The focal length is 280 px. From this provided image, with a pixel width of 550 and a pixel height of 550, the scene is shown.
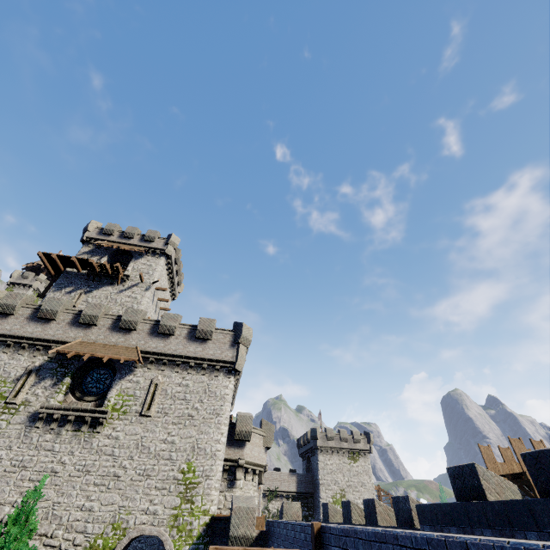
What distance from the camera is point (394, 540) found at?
17.4 ft

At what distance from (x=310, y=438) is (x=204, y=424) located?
3890 centimetres

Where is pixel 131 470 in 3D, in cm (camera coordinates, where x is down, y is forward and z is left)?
(1201, 1689, 879)

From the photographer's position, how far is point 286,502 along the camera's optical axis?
20062 mm

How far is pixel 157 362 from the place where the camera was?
70.0 feet

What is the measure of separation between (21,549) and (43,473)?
913 centimetres

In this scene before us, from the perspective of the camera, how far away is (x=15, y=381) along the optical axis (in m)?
18.7

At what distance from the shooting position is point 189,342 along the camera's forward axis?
73.6 ft

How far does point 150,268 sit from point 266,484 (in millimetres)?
40104

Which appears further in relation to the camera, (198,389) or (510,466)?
(510,466)

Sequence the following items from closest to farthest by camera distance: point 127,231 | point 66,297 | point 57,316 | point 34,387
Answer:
1. point 34,387
2. point 57,316
3. point 66,297
4. point 127,231

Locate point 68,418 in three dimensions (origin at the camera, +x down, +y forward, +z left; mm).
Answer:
(9179, 17641, 13258)

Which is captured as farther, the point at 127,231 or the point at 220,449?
the point at 127,231

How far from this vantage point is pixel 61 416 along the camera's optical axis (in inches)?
703

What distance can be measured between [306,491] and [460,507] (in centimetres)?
4815

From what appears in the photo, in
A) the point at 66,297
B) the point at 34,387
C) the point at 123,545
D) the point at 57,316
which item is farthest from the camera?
the point at 66,297

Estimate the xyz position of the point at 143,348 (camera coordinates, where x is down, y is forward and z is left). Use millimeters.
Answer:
(5719, 21406, 10268)

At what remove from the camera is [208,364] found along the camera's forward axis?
2170cm

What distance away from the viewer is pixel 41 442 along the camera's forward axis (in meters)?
16.9

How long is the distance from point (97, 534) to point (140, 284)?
72.5ft

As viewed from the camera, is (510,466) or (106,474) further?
(510,466)

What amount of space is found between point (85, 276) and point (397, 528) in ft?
114

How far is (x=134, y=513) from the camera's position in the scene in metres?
15.7
